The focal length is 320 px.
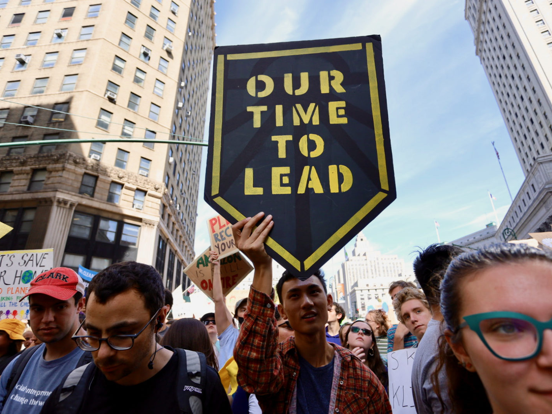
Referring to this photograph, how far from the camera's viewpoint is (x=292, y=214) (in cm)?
183

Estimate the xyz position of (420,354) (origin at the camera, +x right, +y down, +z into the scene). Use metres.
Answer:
(0.93, 0.95, 2.05)

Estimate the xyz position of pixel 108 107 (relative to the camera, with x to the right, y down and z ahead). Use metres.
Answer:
(-12.47, -7.40, 24.04)

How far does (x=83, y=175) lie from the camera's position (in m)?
21.9

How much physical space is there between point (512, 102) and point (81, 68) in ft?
217

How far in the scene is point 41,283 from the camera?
273cm

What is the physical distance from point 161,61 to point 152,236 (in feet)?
53.8

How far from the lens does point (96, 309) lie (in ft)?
5.93

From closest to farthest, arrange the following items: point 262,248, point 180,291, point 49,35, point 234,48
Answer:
1. point 262,248
2. point 234,48
3. point 180,291
4. point 49,35

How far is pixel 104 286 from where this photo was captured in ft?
6.10

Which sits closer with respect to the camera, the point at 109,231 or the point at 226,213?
the point at 226,213

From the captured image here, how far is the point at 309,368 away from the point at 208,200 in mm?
1218

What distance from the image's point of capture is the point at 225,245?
4.71 meters

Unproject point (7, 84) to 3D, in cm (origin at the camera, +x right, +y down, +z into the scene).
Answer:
(-2096, -954, 2531)

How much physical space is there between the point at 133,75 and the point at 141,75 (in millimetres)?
854

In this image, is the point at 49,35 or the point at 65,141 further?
the point at 49,35

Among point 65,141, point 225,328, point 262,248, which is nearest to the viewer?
point 262,248

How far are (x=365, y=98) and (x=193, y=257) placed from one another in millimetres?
44911

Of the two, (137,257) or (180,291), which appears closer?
(180,291)

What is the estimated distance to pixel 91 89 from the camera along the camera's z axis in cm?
2360

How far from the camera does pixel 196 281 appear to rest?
16.9ft

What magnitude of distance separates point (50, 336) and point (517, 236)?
65701 mm

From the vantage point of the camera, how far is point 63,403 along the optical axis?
1718mm
